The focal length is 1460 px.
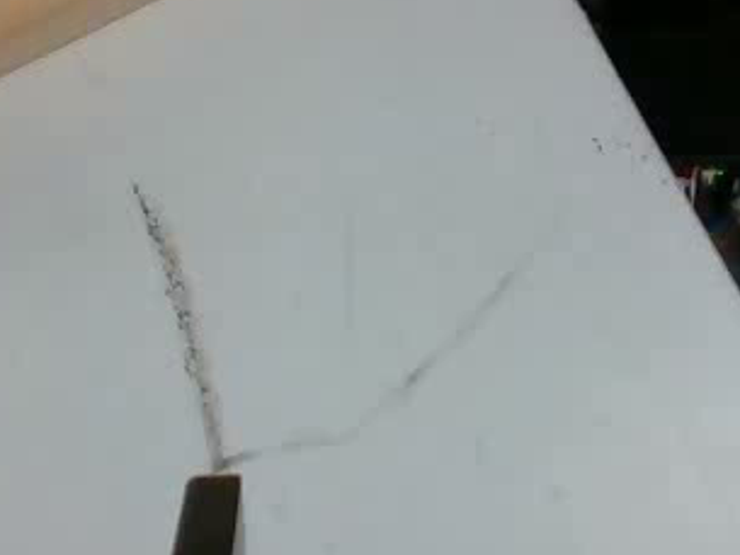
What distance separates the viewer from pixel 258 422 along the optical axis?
12.83 inches

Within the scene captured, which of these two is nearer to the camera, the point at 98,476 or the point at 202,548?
the point at 202,548

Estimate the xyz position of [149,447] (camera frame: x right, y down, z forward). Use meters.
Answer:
(-0.049, 0.038, 0.322)

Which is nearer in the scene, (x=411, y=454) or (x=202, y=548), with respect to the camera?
(x=202, y=548)

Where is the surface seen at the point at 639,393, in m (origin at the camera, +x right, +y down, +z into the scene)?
(0.061, 0.027, 0.337)

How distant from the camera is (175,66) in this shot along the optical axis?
1.161 feet

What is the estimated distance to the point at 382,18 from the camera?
363 millimetres

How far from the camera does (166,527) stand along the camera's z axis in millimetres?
316

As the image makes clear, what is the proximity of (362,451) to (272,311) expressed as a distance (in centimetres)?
3.9

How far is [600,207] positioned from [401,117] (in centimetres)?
5.2

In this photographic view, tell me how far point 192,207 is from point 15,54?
5.5 centimetres

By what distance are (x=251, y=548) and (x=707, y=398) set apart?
0.360 feet

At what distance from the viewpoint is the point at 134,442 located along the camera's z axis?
32.2 centimetres

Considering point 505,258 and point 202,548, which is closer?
point 202,548

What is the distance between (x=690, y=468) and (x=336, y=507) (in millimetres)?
81

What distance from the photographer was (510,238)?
0.346 m

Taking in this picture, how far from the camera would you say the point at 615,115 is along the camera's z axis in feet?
1.181

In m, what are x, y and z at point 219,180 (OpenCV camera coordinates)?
(-0.035, -0.023, 0.345)

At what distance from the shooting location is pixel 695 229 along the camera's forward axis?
35.2 cm

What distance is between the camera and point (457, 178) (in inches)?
13.80
